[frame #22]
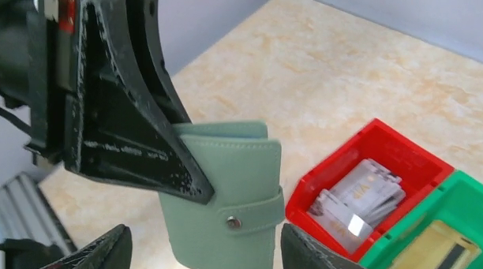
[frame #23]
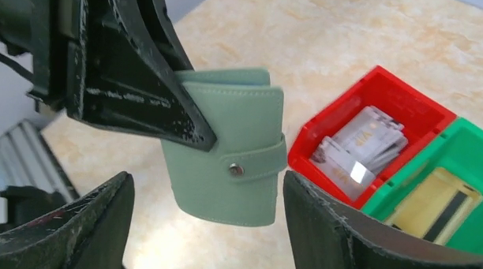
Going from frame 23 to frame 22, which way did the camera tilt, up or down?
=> up
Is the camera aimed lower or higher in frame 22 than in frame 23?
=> higher
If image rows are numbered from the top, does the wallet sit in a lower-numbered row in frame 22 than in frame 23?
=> no
